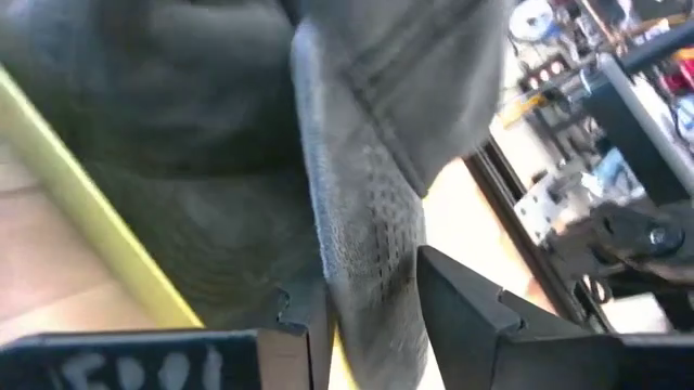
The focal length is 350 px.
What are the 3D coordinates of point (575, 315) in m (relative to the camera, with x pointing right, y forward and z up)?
(0.257, 0.397, -0.135)

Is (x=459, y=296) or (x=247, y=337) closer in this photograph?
(x=247, y=337)

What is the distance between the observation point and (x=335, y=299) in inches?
3.56

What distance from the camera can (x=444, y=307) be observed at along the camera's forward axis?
8.4 cm

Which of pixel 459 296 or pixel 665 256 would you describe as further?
pixel 665 256

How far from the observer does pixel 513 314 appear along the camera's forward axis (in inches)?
2.54

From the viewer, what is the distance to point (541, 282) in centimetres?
41.1

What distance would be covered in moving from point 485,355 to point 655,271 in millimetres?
363

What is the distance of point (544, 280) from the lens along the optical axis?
40.9 cm

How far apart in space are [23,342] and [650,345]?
0.07 metres

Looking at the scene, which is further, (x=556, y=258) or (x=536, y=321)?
(x=556, y=258)

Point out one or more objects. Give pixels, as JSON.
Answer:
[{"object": "hat", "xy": [217, 130]}]

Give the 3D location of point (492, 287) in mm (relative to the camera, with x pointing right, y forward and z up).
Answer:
(31, 77, -20)

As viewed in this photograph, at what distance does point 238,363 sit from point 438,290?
0.199 ft

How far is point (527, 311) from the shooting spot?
6.6 centimetres

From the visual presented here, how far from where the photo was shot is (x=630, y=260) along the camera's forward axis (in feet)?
1.09

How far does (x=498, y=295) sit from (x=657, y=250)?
0.35m

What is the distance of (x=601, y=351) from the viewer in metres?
0.04
